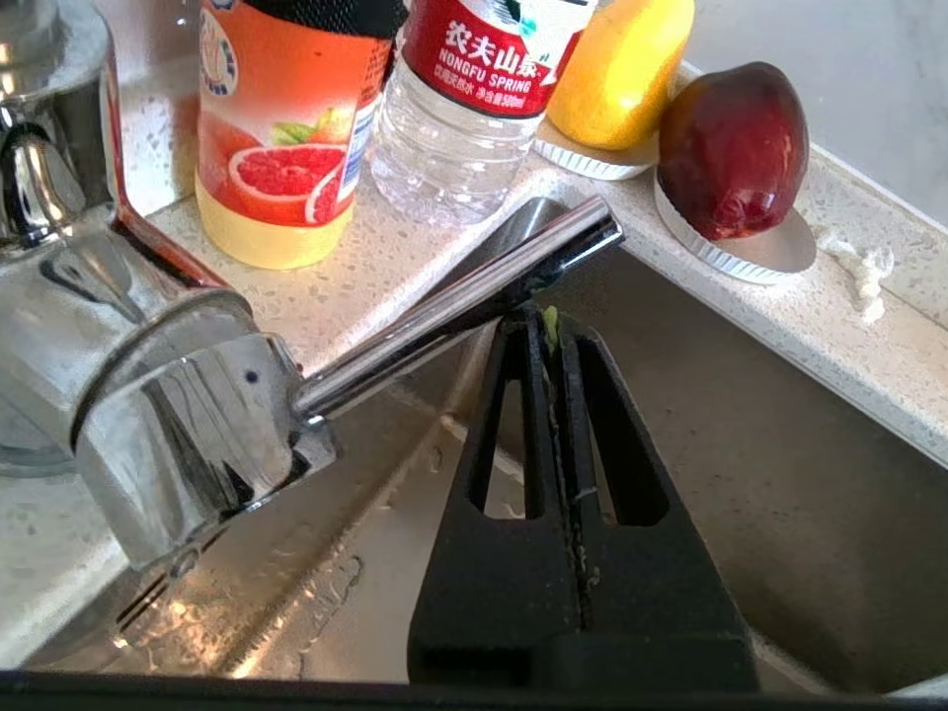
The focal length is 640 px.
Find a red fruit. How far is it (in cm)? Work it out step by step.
Location: (733, 166)
Edge pixels: (712, 73), (753, 234)
Size in the image = √((753 − 712)² + (234 − 73)²) = 166 px
Real size ≈ 9.1 cm
Distance = focal length × real size ÷ size in the image = 640 × 9.1 ÷ 166 = 35.1 cm
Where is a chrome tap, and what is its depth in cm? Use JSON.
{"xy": [96, 363], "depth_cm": 12.1}
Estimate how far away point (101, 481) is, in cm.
11.9
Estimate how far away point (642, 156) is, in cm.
38.1
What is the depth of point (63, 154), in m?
0.121
